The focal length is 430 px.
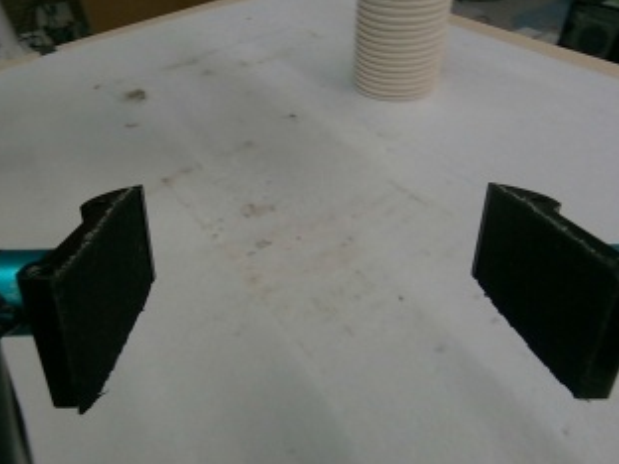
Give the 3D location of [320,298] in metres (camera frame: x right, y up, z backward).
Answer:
(0.005, -0.034, -0.223)

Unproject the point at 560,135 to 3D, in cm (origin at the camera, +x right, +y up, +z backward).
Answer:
(18.0, 6.9, -32.2)

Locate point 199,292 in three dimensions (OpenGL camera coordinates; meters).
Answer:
(-0.059, -0.032, -0.228)

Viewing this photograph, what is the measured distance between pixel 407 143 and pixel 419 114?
4.5 centimetres

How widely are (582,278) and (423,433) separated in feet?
0.40

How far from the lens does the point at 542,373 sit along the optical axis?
0.19 m

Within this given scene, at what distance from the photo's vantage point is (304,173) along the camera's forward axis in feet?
0.98

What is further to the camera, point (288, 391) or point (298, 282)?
point (298, 282)

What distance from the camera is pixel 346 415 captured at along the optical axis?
18.1 cm

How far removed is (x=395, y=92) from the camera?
360 mm

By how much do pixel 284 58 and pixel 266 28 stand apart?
0.09 metres

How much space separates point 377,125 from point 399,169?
0.190 ft

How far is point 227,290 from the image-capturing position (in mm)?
229

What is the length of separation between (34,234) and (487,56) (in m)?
0.41

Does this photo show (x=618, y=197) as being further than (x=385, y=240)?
Yes

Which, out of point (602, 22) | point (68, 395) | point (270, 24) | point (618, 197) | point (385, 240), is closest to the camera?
point (68, 395)

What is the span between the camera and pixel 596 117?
0.34 m

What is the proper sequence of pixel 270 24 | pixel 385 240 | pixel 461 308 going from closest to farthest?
pixel 461 308, pixel 385 240, pixel 270 24

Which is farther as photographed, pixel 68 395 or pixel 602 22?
pixel 602 22

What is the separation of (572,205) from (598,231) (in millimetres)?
23

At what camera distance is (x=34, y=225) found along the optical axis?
270mm

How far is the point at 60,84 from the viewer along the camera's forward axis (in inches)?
16.46

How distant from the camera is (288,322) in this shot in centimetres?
21.4
